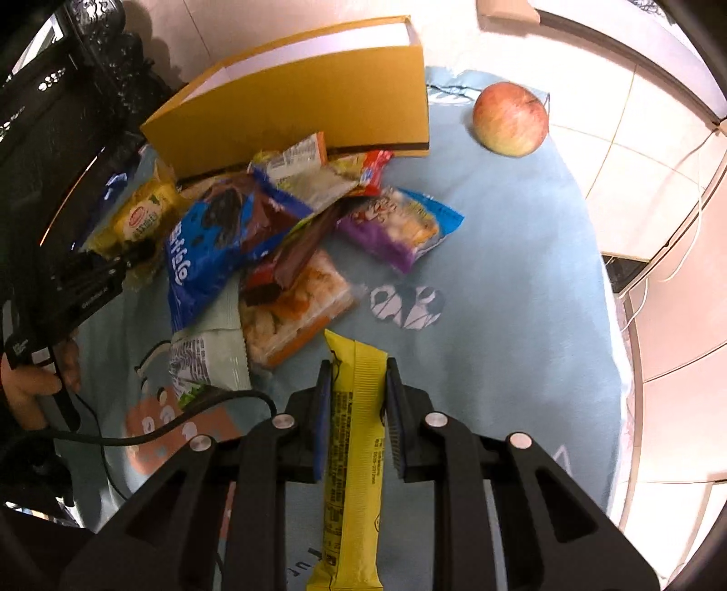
How much distance separates the camera from the purple pack at (395, 227)? Measure in cm.
About 18.6 centimetres from the camera.
Given 40 centimetres, is the box at (296, 105) nearer the camera than that? Yes or no?
yes
How far into the scene is the light blue printed cloth at (500, 296), counting from the camera? Measure in cm.
It's 17.1 centimetres away.
How much deeper does the apple at (511, 118) sit in the image than the long yellow snack bar at (355, 455)? Measure in cm.
The gap is 9.0 centimetres.
